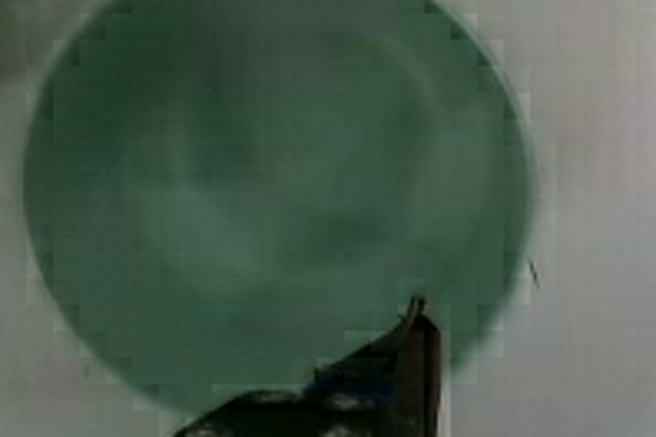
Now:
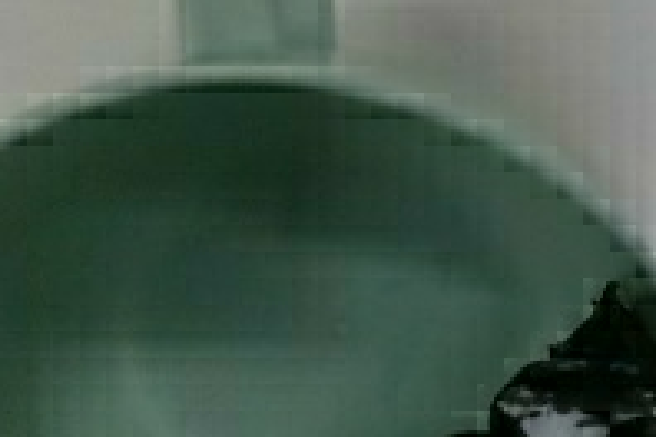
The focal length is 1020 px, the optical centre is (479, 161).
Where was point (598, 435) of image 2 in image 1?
on the gripper
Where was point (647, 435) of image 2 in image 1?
on the gripper
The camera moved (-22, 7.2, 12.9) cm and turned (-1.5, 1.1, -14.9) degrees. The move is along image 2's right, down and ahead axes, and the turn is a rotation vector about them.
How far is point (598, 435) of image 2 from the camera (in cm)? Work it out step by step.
Same point in image 1: it moves with the camera, so can't triangulate
Estimated depth ≈ 11.6 cm
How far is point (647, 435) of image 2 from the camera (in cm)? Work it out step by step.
Same point in image 1: it moves with the camera, so can't triangulate
Estimated depth ≈ 11.3 cm
